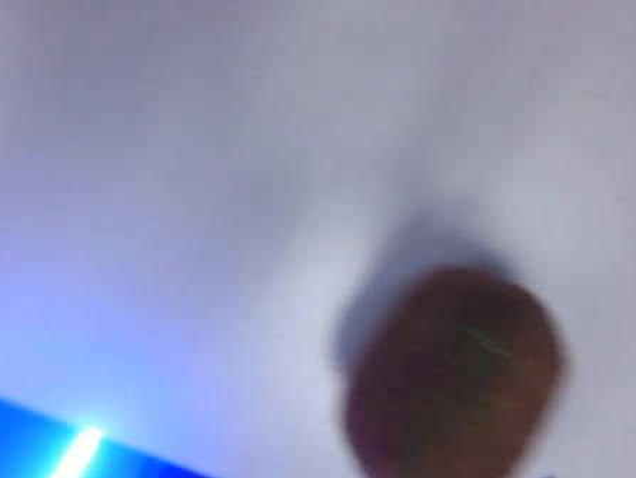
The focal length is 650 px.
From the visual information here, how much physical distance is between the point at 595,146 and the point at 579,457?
0.109m

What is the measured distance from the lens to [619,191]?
21.1cm

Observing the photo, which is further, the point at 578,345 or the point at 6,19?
the point at 578,345

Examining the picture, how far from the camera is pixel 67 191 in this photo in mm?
209

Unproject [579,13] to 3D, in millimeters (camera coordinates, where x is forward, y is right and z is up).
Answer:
(200, 80, 69)

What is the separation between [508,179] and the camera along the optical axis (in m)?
0.210

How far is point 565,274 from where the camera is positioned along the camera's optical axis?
0.710ft

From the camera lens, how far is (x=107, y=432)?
22.6 centimetres

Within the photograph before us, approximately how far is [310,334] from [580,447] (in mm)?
105

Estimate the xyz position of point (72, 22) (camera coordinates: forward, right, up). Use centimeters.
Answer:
(20.0, -7.4, 6.6)

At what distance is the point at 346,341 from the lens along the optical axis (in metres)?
0.220

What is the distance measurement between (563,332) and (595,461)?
51 mm

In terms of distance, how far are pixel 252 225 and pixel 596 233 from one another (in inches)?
4.47

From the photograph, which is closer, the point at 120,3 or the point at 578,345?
the point at 120,3

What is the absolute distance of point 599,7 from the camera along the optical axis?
200 millimetres

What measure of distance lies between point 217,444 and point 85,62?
13.4 centimetres

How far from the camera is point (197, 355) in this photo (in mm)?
221

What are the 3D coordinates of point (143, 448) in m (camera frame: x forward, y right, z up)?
(0.227, -0.061, -0.073)

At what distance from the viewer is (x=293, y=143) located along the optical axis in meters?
0.207

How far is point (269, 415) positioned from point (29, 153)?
11.6cm
